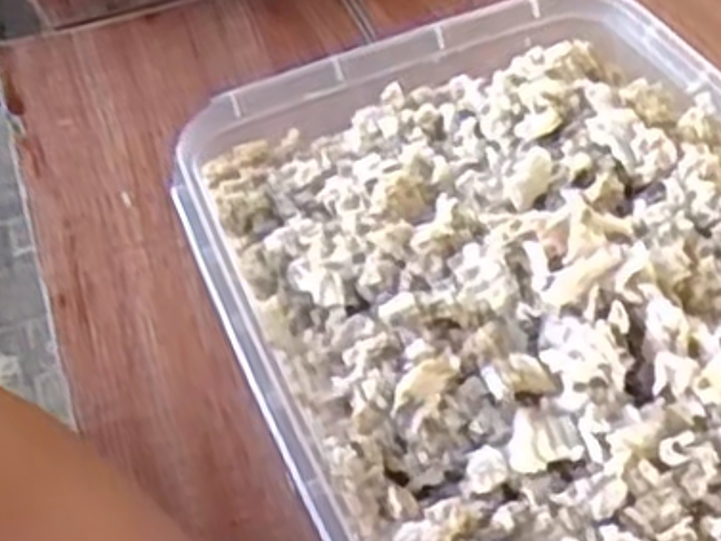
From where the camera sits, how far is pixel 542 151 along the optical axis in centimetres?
34.8

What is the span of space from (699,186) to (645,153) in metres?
0.02

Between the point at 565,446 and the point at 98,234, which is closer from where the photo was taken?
the point at 565,446

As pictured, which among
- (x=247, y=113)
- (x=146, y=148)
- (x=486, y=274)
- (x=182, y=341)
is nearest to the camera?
(x=486, y=274)

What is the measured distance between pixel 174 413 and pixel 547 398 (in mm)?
150

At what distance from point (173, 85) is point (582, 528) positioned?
31.0 centimetres

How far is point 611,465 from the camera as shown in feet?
0.91

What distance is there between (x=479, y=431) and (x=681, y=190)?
9.2 cm

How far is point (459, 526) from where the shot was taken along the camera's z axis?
0.27 metres

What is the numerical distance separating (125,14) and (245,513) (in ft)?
0.89

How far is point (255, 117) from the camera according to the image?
38.3 cm

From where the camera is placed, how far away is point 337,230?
33.8cm

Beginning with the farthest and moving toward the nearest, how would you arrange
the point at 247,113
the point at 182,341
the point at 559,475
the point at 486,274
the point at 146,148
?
1. the point at 146,148
2. the point at 182,341
3. the point at 247,113
4. the point at 486,274
5. the point at 559,475

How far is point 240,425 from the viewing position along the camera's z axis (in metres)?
0.40

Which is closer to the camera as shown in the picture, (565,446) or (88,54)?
(565,446)

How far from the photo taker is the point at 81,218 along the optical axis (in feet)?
1.53

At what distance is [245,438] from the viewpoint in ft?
1.28

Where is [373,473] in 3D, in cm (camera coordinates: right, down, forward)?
(0.3, 4.5, 28.6)

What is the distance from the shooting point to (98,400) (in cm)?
40.6

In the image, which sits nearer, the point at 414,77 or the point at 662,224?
the point at 662,224

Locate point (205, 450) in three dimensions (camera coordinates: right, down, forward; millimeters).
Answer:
(-47, 54, 391)

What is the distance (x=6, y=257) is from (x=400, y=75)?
4.335 ft

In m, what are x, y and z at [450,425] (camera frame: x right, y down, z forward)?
(0.021, 0.036, 0.293)
